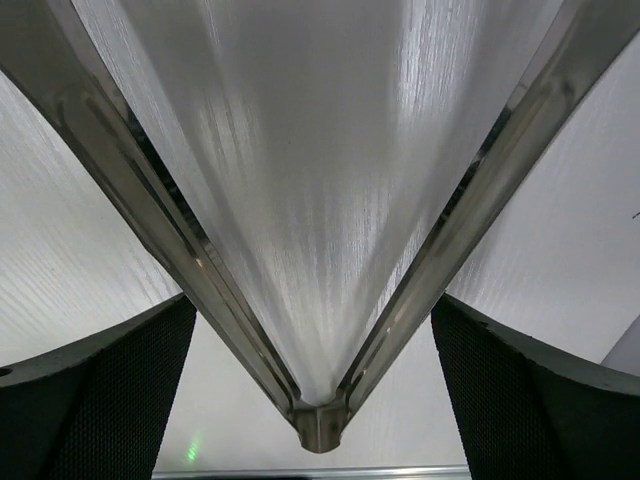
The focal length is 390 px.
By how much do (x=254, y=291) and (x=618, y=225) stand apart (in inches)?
4.78

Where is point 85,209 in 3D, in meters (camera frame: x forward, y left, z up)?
(0.116, 0.070, 0.010)

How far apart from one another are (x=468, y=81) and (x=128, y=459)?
122 millimetres

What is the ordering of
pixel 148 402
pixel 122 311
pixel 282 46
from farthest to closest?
pixel 122 311 → pixel 148 402 → pixel 282 46

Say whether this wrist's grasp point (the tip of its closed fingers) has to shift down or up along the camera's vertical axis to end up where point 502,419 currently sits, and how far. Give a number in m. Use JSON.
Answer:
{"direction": "down", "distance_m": 0.021}

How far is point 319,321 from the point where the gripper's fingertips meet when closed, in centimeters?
1.3

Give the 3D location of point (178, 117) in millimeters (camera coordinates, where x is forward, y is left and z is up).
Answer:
(96, 35, 31)

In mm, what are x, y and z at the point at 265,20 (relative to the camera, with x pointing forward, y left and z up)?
(81, 11, 46)

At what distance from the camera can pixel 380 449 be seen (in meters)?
0.258

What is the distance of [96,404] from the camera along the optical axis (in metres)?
0.082

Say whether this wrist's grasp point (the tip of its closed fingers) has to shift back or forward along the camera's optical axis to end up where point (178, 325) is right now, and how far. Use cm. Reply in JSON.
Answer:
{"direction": "back", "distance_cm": 2.0}

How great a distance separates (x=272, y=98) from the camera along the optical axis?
0.093 meters

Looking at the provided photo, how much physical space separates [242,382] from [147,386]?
0.091 metres

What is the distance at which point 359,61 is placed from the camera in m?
0.087

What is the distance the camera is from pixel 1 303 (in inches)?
5.80

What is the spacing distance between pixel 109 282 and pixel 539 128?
14.3 cm

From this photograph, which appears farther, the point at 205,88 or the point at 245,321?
the point at 245,321

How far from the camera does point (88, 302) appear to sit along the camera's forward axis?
147 millimetres

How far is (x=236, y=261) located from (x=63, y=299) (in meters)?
0.072

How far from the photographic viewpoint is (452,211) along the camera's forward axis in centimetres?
11.6

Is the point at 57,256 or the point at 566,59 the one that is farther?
the point at 57,256

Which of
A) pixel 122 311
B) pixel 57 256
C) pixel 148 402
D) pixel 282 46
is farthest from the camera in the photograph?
pixel 122 311

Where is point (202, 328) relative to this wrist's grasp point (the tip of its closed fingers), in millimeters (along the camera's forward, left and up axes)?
(10, 44, -14)

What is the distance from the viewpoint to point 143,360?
10.3 centimetres

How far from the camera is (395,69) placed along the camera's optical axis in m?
0.088

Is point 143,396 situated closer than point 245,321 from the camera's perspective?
Yes

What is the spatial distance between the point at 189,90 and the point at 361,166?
4.7cm
